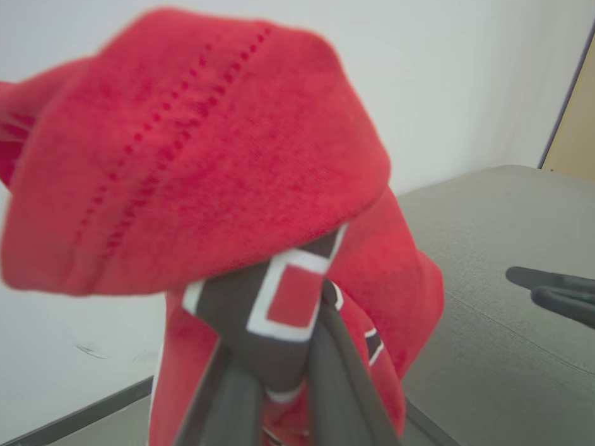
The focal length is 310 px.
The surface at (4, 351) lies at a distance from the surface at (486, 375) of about 670 millimetres.
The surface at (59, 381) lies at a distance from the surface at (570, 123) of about 2059 millimetres.
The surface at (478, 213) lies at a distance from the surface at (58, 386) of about 832 millimetres.
